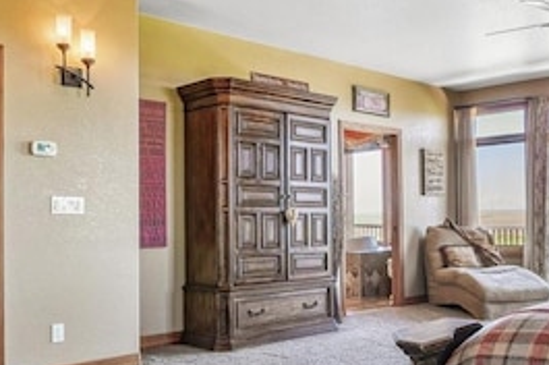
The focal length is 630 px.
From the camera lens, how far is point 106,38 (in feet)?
15.2

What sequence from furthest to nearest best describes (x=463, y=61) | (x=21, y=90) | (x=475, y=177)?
(x=475, y=177)
(x=463, y=61)
(x=21, y=90)

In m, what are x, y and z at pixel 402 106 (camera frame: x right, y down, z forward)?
(1.60, -0.92, 7.70)

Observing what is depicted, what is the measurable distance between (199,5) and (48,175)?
6.13 feet

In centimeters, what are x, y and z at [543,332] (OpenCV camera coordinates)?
(69, 38, 151)

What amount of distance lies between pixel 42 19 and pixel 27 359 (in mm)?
2151

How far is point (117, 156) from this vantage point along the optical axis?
4.61 meters

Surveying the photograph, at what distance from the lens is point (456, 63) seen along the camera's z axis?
6911 mm

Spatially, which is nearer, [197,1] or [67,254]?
[67,254]

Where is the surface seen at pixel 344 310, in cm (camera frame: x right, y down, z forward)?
(80, 141, 685)

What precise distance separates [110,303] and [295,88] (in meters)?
2.54

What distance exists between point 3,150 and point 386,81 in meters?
4.62

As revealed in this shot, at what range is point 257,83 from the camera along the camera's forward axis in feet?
18.0

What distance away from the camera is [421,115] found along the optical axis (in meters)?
7.92

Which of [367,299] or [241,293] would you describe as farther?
[367,299]

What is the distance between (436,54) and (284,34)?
1.69 metres

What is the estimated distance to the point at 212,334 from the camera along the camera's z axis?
5.22 m

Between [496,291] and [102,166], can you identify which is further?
[496,291]

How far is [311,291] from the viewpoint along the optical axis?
5.76 metres

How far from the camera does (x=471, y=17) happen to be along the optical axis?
5.30 metres

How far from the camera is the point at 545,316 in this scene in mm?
1593

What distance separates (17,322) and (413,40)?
416 centimetres

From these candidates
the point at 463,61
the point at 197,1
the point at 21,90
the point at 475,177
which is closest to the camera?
the point at 21,90
